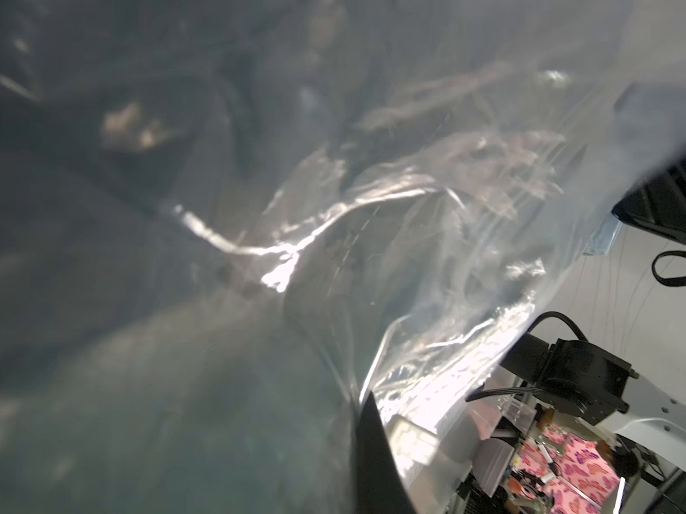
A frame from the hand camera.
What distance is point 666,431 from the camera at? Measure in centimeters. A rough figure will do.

30

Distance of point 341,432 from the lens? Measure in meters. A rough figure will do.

0.08

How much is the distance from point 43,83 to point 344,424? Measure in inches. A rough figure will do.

4

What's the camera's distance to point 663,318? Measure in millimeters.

551

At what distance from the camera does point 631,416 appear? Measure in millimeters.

312

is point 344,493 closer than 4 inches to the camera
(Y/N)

Y.

